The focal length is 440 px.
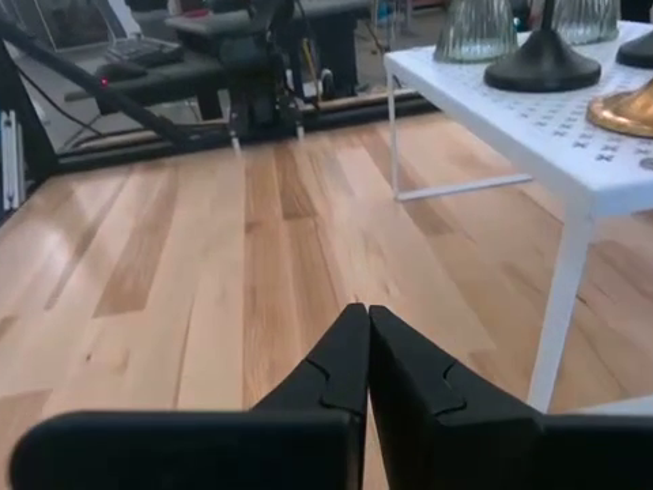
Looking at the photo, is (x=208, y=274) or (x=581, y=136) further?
(x=208, y=274)

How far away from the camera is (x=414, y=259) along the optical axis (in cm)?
40.1

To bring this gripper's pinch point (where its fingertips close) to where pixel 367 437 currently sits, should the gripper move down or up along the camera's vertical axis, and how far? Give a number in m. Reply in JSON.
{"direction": "down", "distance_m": 0.094}

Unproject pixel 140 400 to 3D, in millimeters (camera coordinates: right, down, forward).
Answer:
(-126, 106, 300)

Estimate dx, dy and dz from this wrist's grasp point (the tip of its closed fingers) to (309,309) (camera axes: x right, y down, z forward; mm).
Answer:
(-24, 34, 250)

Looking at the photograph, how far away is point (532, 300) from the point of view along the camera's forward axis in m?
0.339

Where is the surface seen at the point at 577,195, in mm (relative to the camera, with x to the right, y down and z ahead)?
(95, -19, 167)

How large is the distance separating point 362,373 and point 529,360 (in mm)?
263

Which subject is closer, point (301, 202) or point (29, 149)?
point (301, 202)

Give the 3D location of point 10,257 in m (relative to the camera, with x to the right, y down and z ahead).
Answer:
(-0.353, 0.014, 0.492)

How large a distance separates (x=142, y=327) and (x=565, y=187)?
0.323 m

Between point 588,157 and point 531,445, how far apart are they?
17.6 centimetres

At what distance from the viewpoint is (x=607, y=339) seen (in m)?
0.297

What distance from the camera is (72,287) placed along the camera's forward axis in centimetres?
42.5

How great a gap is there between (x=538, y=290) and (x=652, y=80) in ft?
0.611

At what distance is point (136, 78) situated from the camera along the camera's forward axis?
0.987m

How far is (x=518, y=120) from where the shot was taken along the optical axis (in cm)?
22.6

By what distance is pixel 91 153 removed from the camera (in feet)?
2.403

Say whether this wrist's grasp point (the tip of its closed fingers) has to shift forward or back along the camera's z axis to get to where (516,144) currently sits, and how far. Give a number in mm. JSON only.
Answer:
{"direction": "forward", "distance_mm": 97}

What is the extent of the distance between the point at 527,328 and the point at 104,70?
101.7cm

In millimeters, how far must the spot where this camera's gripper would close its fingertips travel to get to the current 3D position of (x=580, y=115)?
184

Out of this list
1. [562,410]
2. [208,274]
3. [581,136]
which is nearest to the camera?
[581,136]

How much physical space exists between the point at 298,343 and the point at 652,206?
0.769ft

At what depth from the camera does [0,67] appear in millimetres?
619

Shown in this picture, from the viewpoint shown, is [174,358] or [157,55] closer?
[174,358]

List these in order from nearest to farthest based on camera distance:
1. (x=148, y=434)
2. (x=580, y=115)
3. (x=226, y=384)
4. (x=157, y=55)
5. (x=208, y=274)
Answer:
(x=148, y=434) → (x=580, y=115) → (x=226, y=384) → (x=208, y=274) → (x=157, y=55)

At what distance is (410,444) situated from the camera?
0.067 m
